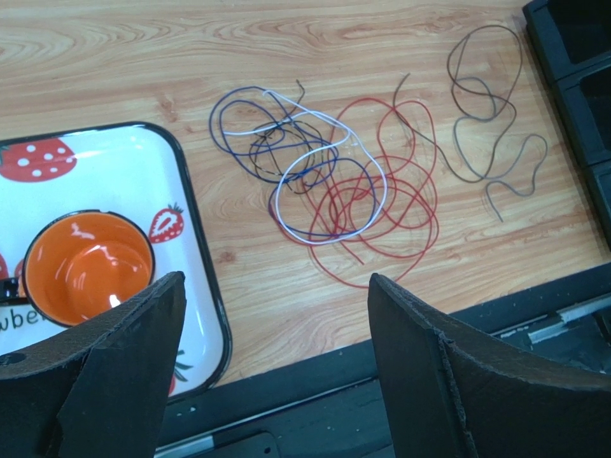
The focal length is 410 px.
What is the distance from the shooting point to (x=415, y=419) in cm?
9.8

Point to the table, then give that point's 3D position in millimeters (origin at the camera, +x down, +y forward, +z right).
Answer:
(56,58), at (-176, 408, -256)

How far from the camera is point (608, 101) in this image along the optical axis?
0.621 metres

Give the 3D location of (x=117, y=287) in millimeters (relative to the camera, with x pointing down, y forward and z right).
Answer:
(53, 360, -170)

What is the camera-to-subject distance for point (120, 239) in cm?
33.7

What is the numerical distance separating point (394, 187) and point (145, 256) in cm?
28.9

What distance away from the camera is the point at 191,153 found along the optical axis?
423 millimetres

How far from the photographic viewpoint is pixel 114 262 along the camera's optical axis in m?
0.361

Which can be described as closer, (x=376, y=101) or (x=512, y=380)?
(x=512, y=380)

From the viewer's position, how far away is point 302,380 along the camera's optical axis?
40.1 centimetres

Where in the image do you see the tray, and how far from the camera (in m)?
(196,250), 0.393 m

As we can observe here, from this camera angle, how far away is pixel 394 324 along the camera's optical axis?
11.5 centimetres

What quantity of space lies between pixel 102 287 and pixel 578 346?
52.3cm

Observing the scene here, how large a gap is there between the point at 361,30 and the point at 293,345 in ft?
1.303

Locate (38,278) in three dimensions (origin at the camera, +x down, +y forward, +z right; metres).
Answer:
(0.036, 0.284, -0.193)

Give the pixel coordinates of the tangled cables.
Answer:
[345,190]

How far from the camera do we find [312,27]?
1.676ft

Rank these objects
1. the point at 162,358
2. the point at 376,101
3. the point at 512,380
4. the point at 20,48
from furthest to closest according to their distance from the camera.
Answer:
1. the point at 376,101
2. the point at 20,48
3. the point at 162,358
4. the point at 512,380

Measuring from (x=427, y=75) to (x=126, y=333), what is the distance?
21.33 inches

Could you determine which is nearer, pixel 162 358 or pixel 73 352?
pixel 73 352
